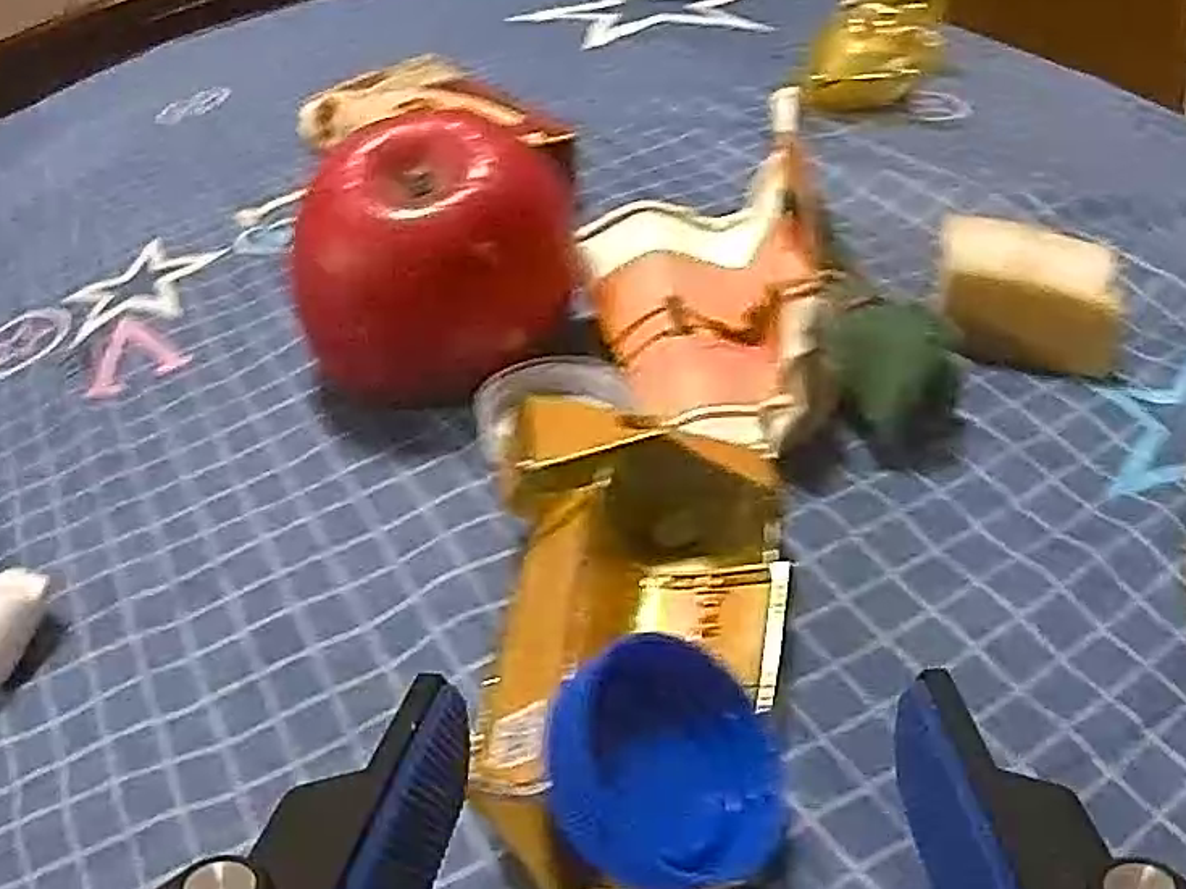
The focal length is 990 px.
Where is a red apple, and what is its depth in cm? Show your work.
Pixel: (426, 260)
Opposite edges: (422, 111), (442, 401)
Size in the image = sqrt((442 - 422)**2 + (401 - 111)**2) = 291 px
Physical size ~ 7.2 cm
Distance = focal length * physical size / size in the image = 990 * 7.2 / 291 = 24.5 cm
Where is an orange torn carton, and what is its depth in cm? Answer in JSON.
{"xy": [717, 308], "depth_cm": 22.5}
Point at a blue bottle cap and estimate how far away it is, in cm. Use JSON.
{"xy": [668, 768], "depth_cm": 13.2}
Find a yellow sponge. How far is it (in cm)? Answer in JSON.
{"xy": [1031, 292], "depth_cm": 22.7}
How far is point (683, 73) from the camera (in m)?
0.41
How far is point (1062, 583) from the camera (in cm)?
18.0
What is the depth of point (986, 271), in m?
0.23
